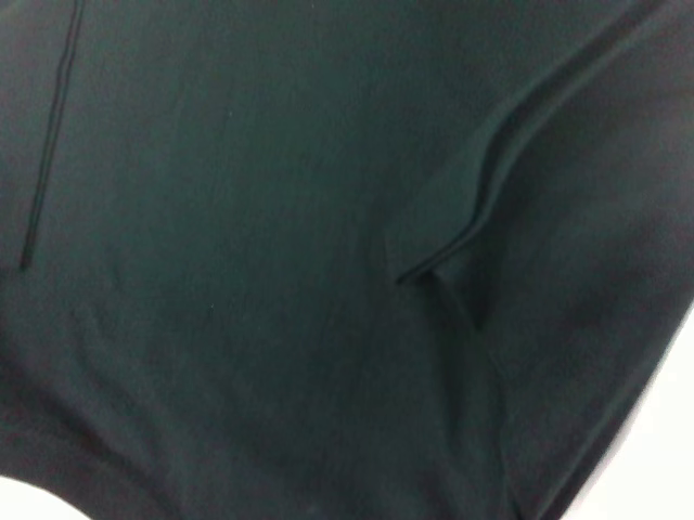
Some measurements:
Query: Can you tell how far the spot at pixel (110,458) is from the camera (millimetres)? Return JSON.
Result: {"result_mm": 285}
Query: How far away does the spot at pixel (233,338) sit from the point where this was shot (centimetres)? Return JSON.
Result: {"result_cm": 27.1}
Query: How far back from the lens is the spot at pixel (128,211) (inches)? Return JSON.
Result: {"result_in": 12.5}
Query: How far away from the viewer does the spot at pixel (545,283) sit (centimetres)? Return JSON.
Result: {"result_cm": 21.6}
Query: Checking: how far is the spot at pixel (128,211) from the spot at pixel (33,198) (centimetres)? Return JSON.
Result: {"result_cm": 7.4}
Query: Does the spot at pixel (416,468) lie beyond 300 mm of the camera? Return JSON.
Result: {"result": false}
